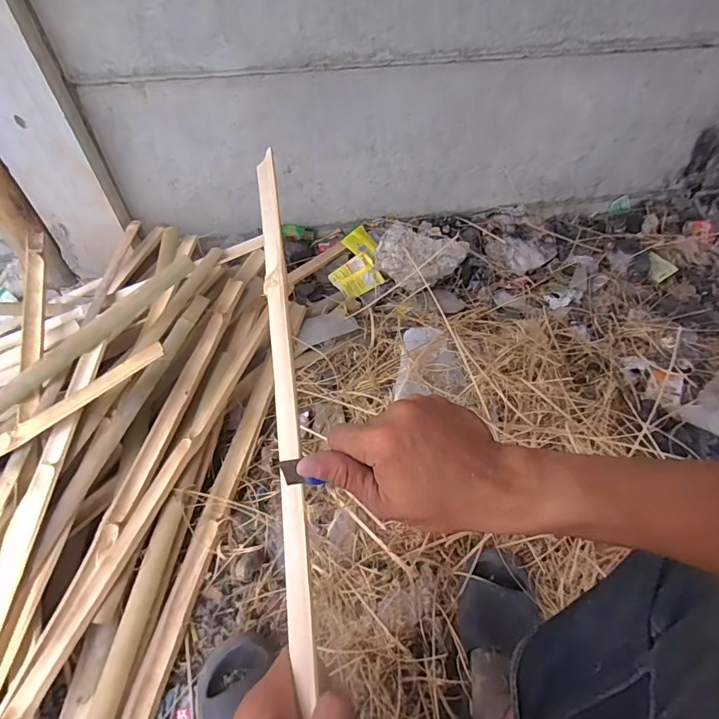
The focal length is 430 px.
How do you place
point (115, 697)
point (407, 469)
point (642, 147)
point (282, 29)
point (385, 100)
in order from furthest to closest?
point (642, 147) → point (385, 100) → point (282, 29) → point (115, 697) → point (407, 469)

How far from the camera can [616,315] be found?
3.478ft

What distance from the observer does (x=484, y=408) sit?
772 millimetres

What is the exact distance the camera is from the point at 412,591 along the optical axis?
0.678 metres

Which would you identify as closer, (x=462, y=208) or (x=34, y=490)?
(x=34, y=490)

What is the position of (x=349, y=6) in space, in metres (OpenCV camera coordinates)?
(-0.018, -0.685, 0.832)

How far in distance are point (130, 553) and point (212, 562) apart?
12.6 cm

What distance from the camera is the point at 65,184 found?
0.953m

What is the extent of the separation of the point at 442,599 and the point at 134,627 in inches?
18.73

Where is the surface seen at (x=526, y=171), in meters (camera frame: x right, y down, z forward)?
(0.453, -0.510, 1.164)

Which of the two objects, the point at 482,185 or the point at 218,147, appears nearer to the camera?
the point at 218,147

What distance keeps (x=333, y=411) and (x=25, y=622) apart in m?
0.574

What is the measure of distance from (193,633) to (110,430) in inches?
14.19

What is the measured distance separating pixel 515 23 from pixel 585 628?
106.6 centimetres

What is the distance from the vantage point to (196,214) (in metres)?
1.113

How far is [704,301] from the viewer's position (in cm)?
110.6

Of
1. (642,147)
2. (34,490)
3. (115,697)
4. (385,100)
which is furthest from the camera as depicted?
(642,147)

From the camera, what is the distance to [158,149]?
98.7 cm

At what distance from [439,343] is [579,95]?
726 millimetres

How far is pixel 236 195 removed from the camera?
110.3 centimetres

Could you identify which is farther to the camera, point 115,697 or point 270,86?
point 270,86

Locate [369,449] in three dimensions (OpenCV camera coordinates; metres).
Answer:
(0.007, 0.059, 0.280)

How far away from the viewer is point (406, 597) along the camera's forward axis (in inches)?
26.46
